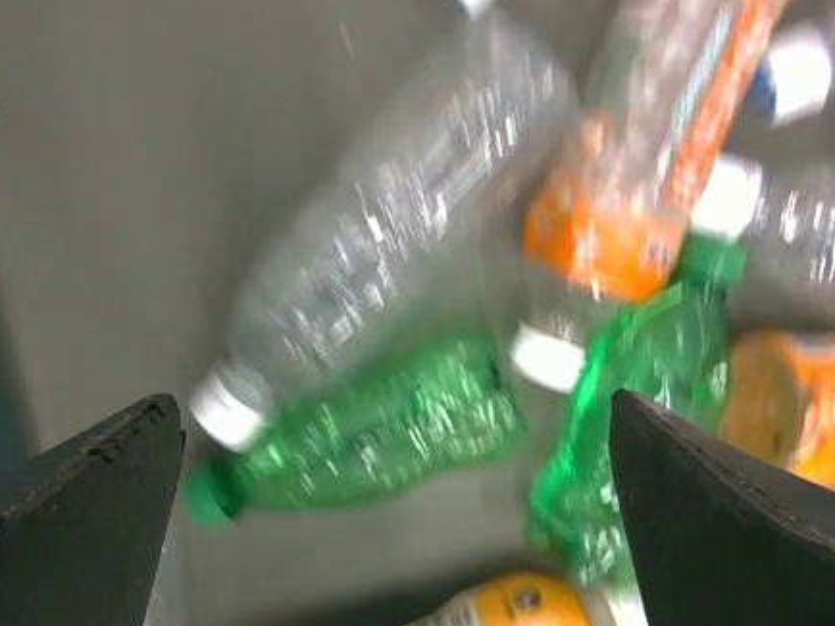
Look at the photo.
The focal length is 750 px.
Operator: Counting items across the picture from one side, which side, right or left, should you count from for the green bottle at (430, 411) to be counted before the green cap at (708, 260)?
Robot: Left
Operator: Sweeping your eyes right to left across the picture, which one do you see second, the green bottle at (430, 411) or the green cap at (708, 260)?
Robot: The green bottle
